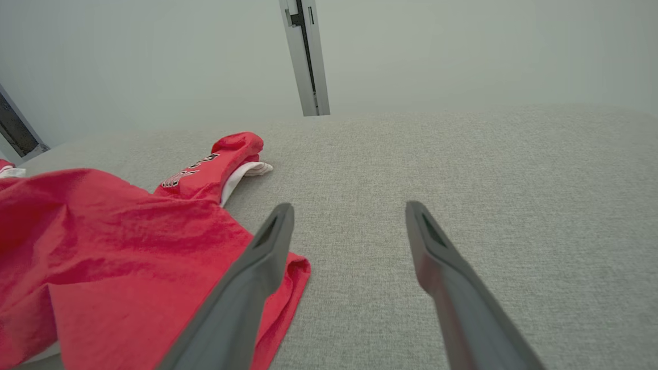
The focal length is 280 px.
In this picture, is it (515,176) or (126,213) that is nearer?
(126,213)

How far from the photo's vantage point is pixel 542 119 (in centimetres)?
34.6

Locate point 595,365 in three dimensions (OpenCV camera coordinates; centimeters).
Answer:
(13.8, 9.4, 13.3)

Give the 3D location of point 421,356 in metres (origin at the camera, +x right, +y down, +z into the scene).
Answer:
(0.051, 0.095, 0.151)

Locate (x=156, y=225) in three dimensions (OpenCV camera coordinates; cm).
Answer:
(-12.7, 3.0, 20.9)

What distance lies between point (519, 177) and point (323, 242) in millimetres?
190

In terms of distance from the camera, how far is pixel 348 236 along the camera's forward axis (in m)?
0.221

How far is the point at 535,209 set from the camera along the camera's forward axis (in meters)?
0.218

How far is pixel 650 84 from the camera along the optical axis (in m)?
0.589

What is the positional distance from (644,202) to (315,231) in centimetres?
27.1

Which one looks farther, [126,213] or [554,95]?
[554,95]

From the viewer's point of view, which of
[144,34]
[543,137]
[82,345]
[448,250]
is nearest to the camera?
[448,250]

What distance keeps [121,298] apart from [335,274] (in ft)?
0.438

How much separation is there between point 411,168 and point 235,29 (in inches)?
24.19

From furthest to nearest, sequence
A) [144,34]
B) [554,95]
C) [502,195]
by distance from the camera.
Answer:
[144,34], [554,95], [502,195]

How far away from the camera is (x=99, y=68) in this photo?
78.7 cm

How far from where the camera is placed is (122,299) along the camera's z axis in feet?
0.556

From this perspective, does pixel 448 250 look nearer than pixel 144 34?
Yes

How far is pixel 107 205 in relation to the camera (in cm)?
20.8

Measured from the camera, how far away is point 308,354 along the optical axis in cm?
16.2

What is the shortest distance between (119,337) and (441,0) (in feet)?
2.376

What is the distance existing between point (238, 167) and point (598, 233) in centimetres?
30.0

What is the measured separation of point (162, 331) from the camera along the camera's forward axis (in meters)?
0.161
